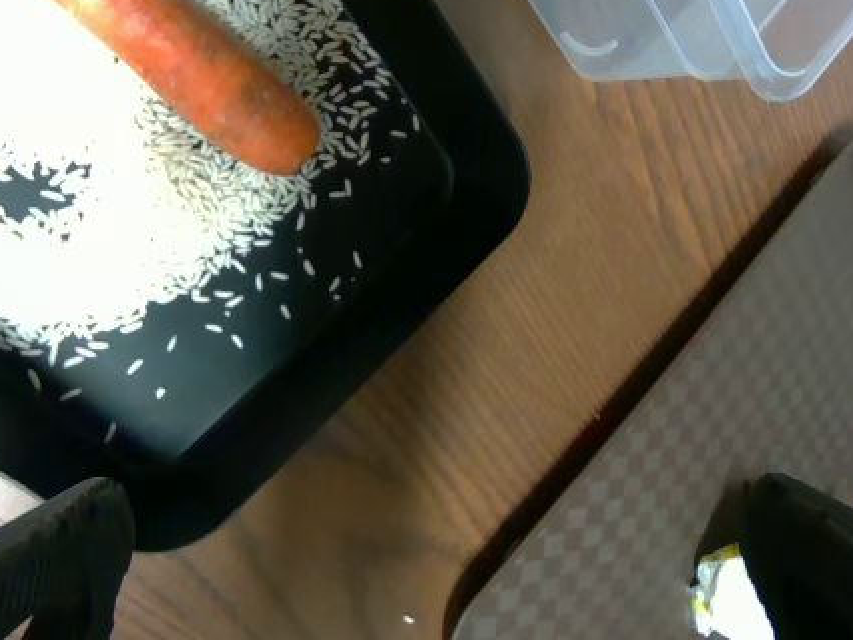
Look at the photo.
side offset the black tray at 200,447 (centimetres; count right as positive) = -8.5
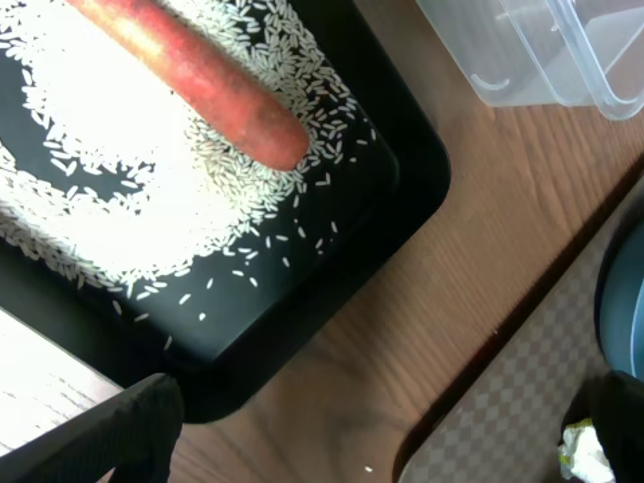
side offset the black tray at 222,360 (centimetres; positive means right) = -8.8
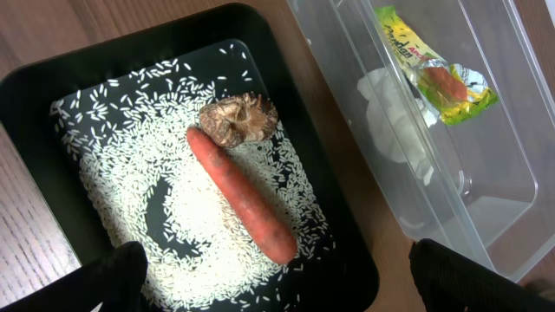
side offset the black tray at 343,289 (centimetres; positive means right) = 6.1
